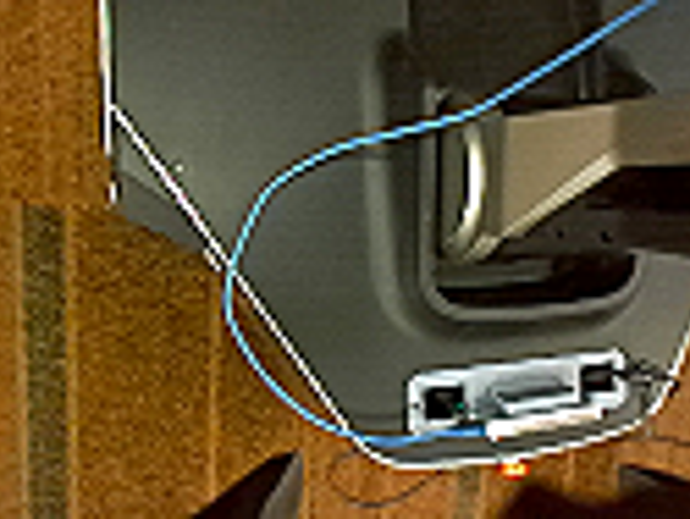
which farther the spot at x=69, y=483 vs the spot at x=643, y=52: the spot at x=69, y=483
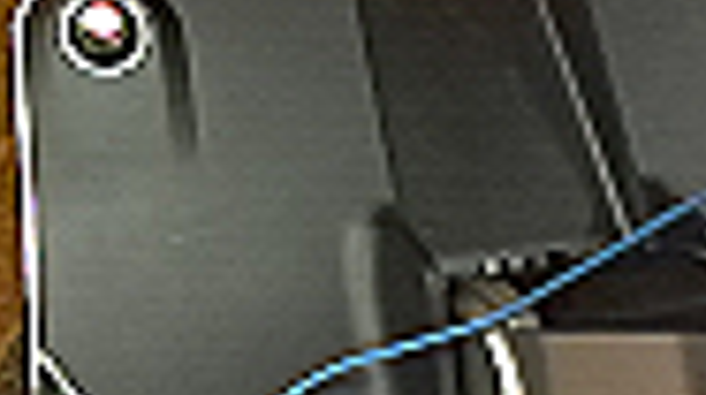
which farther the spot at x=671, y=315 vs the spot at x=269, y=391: the spot at x=269, y=391
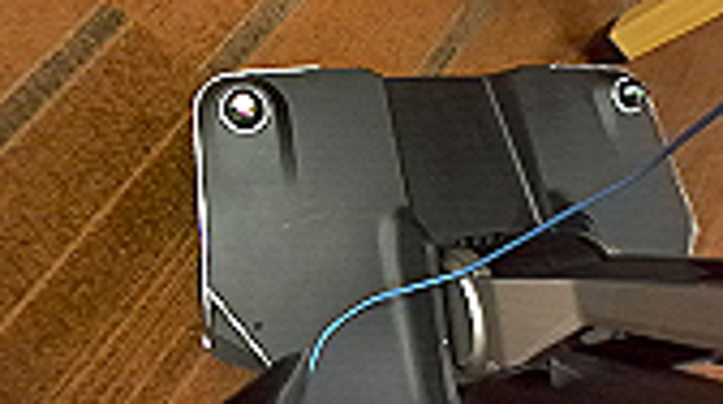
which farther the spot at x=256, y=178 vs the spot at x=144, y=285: the spot at x=144, y=285
